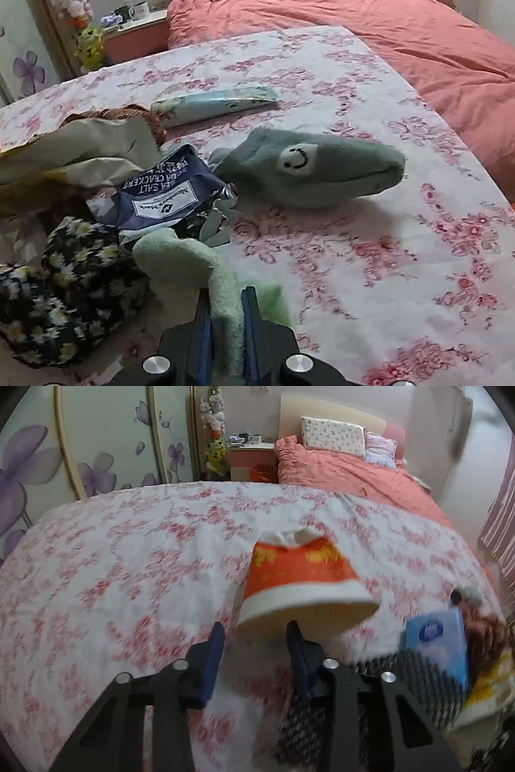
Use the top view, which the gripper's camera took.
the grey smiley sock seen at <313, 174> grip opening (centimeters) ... 4.1
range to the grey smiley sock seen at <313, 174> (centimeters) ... 17.3
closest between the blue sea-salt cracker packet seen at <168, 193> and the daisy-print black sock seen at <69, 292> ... daisy-print black sock
